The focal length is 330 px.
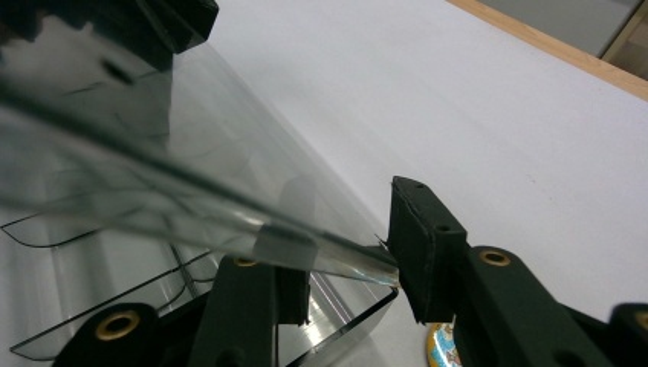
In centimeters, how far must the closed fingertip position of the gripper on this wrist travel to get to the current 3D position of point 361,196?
8.9

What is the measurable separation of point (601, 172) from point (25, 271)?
0.34 meters

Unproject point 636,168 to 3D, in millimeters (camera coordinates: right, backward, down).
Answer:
(220, -232, -10)

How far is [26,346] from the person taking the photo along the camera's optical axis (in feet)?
0.45

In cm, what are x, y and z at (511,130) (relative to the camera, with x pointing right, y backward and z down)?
(14.3, -25.2, -4.0)

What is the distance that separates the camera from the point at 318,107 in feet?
0.84

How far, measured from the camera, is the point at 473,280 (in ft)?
0.21

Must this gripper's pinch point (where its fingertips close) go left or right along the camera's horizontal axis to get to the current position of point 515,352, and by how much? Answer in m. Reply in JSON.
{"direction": "right", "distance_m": 0.020}

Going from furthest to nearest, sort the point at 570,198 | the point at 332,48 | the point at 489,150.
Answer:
the point at 332,48 > the point at 489,150 > the point at 570,198

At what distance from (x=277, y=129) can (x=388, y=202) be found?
0.10 meters

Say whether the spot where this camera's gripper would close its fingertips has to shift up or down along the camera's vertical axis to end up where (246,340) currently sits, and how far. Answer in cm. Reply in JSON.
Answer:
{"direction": "down", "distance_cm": 1.8}

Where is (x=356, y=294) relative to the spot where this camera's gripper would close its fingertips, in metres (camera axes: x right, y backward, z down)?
(0.007, -0.047, 0.047)

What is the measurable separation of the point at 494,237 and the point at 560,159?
98 millimetres

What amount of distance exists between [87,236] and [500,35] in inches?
16.27

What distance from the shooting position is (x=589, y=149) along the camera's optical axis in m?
0.24

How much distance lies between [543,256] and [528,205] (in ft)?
0.12

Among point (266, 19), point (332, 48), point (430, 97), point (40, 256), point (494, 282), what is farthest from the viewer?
point (266, 19)

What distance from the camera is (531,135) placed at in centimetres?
25.0

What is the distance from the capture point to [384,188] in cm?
20.6

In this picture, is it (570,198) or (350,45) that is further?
(350,45)

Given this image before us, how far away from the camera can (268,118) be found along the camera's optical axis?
0.799ft

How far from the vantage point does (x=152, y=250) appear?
168 mm

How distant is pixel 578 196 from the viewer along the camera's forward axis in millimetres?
211

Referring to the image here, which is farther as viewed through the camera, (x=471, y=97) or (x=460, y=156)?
(x=471, y=97)

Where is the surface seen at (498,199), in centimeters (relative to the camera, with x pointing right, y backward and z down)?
(10.9, -20.5, 1.0)

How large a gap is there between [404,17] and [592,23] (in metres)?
1.13

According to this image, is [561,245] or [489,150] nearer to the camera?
[561,245]
